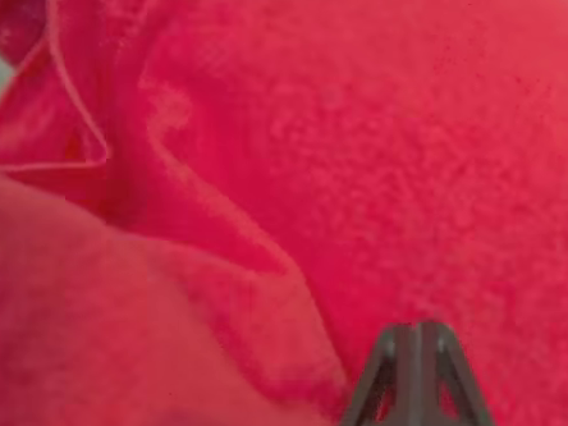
Prompt: Is the surface at <566, 24> less than 6 cm from the camera? (Y/N)
Response: N

Prompt: Camera-wise, the surface at <503, 338> or the surface at <123, 82>, which is closer? Tell me briefly.
Response: Should be the surface at <503, 338>.

Prompt: Compute the norm of the vector from the surface at <302, 234> to the surface at <494, 59>. Tell me briefly.
Response: Somewhere around 4.2 cm.

Prompt: depth from camera for the surface at <302, 234>
Tell me briefly.
Response: About 10.6 cm from the camera.

